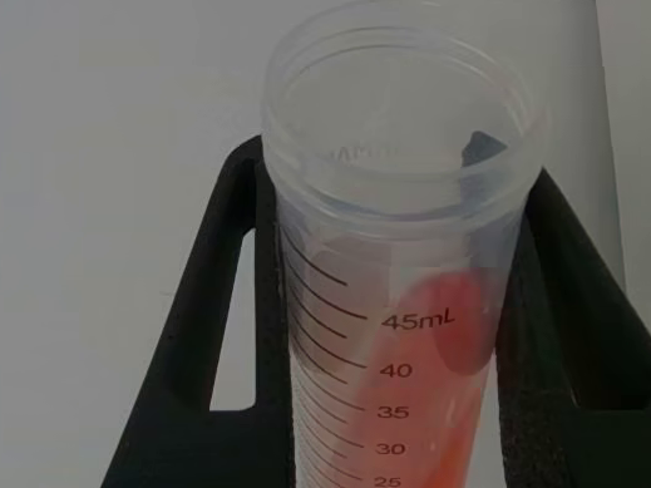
Can you tell if pixel (23, 274) is more than 0.1 m away from the camera?
Yes

Could you work out the distance between pixel (112, 182) and pixel (108, 97) (m)?
0.04

Looking at this photo, what's the depth of pixel (414, 384) (m)?
0.11

